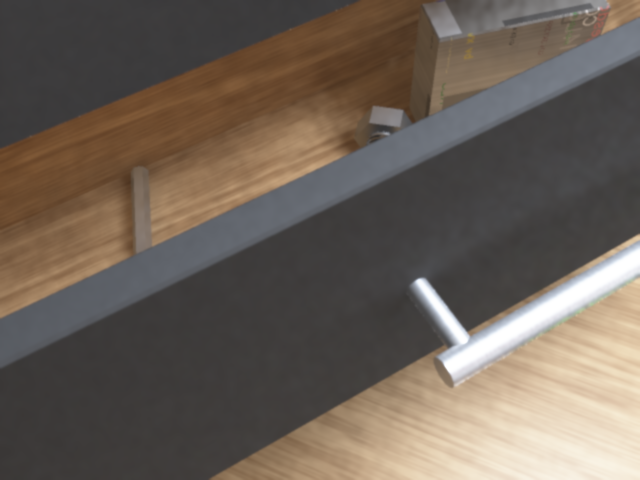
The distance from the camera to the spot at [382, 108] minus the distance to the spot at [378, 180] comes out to 165 millimetres.
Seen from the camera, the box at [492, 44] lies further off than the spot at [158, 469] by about 73 millimetres.
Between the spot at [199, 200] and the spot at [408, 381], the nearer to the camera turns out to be the spot at [199, 200].
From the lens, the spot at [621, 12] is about 418 millimetres away.
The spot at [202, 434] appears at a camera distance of 247 millimetres.
